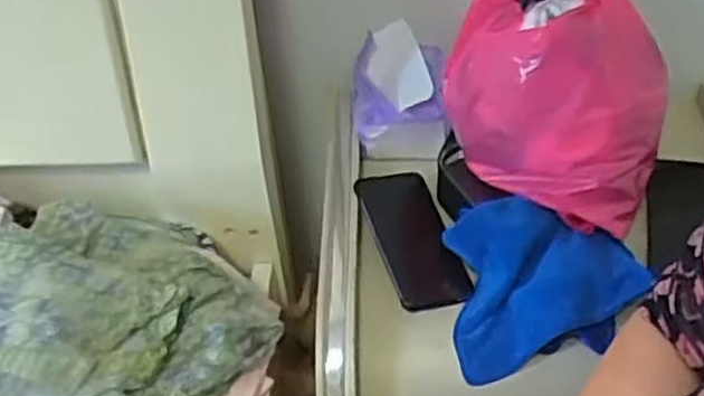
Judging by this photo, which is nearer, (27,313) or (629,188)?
(27,313)

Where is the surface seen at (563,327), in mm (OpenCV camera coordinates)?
(196, 120, 757)

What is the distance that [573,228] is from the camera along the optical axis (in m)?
0.790

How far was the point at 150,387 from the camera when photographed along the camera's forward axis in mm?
708

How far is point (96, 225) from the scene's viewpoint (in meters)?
0.818

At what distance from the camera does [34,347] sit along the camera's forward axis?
0.694m

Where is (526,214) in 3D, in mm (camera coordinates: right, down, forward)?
(166, 15, 783)

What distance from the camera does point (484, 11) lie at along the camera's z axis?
2.567ft

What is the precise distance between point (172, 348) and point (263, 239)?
231 mm

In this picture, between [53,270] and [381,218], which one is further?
[381,218]

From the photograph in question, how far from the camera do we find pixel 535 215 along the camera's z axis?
2.568ft

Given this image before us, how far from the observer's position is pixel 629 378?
1.345 ft

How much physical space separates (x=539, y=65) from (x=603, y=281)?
8.57 inches

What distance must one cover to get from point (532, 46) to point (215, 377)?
38.7 cm

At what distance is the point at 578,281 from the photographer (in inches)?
30.24

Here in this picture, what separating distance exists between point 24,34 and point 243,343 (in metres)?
0.372

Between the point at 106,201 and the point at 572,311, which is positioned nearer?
the point at 572,311

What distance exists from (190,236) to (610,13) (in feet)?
1.598

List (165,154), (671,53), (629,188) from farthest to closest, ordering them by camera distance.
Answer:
(671,53) > (165,154) > (629,188)

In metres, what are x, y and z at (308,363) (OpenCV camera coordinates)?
(-0.051, 0.201, 1.030)

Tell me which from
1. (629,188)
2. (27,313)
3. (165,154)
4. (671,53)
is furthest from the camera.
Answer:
(671,53)

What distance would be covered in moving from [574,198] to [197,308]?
1.175 ft

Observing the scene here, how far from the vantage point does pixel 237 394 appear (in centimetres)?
75.9
